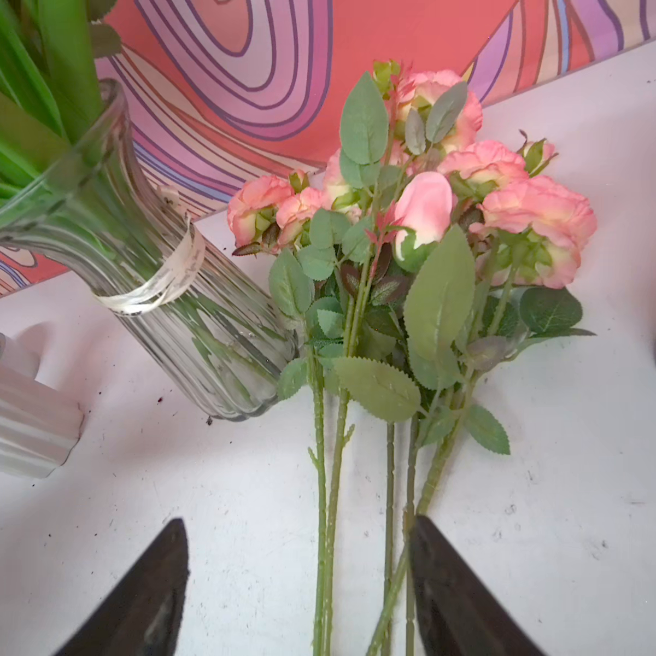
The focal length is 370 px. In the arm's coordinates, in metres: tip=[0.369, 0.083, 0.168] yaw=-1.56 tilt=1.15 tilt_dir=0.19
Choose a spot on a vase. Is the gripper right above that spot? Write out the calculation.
Vase: at (91, 215)
Where the gripper would land: (403, 587)
Gap right in the image ~ -0.090 m
Gap up in the image ~ 0.123 m
Image right, in the arm's axes = (cos(yaw), sin(yaw)) = (cos(-1.56), sin(-1.56)) = (0.011, -1.000)
Image up, in the arm's axes = (-sin(yaw), cos(yaw)) = (1.000, 0.011)
Move = gap right * image right + gap up * image up = -0.090 * (0.011, -1.000) + 0.123 * (1.000, 0.011) = (0.122, 0.091) m
Goal = tip + move = (0.369, 0.083) + (0.122, 0.091) = (0.491, 0.174) m
Length of the move = sqrt(0.122**2 + 0.091**2) = 0.152 m
Lined up (within 0.02 m)? 0.152 >= 0.02, so no
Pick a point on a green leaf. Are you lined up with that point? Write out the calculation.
Green leaf: at (382, 388)
Where the gripper would land: (403, 587)
Gap right in the image ~ 0.010 m (as if seen from straight overhead; perspective puts the point's pixel left of the landing spot)
Gap up in the image ~ 0.093 m
Image right, in the arm's axes = (cos(yaw), sin(yaw)) = (cos(-1.56), sin(-1.56)) = (0.011, -1.000)
Image up, in the arm's axes = (-sin(yaw), cos(yaw)) = (1.000, 0.011)
Move = gap right * image right + gap up * image up = 0.010 * (0.011, -1.000) + 0.093 * (1.000, 0.011) = (0.093, -0.009) m
Goal = tip + move = (0.369, 0.083) + (0.093, -0.009) = (0.462, 0.074) m
Length of the move = sqrt(0.093**2 + (-0.009)**2) = 0.093 m
Lined up (within 0.02 m)? 0.093 >= 0.02, so no
